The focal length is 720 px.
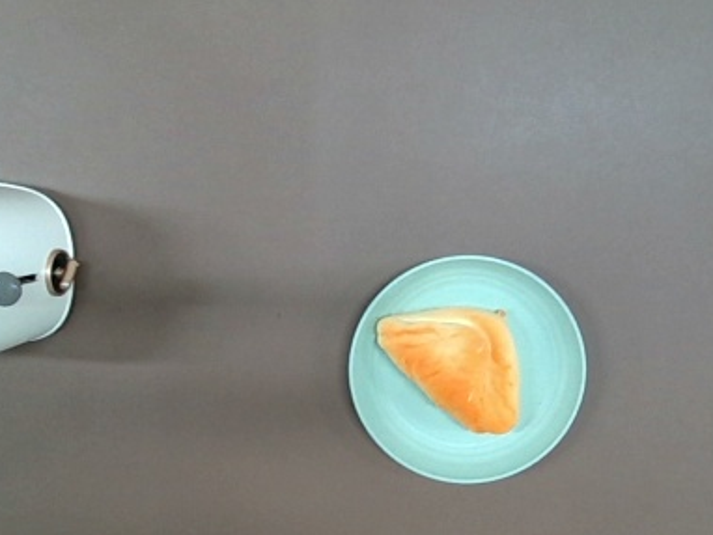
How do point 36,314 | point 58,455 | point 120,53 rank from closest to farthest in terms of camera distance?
point 36,314, point 120,53, point 58,455

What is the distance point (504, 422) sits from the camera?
596mm

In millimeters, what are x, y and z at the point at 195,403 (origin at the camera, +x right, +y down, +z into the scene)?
(-145, 124, 648)

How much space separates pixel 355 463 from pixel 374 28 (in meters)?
0.374

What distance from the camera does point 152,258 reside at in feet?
2.090

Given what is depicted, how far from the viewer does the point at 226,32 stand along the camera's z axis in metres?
0.611

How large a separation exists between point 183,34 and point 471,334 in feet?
1.130

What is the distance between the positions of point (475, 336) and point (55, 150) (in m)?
0.393

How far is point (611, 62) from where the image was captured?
1.922 ft

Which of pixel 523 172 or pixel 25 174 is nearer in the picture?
pixel 523 172

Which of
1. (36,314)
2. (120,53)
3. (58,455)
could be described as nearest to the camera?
(36,314)

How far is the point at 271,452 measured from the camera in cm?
64.6

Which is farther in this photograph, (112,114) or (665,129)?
(112,114)

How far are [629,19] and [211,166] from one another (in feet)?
1.193

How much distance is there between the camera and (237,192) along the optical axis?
0.625 m

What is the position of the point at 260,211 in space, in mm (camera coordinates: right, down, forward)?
(-82, -47, 624)

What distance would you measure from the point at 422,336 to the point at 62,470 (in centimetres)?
36.2

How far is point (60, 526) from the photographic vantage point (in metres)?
0.672

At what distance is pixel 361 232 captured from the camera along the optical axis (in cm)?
61.8

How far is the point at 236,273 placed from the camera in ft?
2.073

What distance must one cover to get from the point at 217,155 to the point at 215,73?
6.7 cm

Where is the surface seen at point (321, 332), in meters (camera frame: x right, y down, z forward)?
(-0.030, 0.058, 0.631)
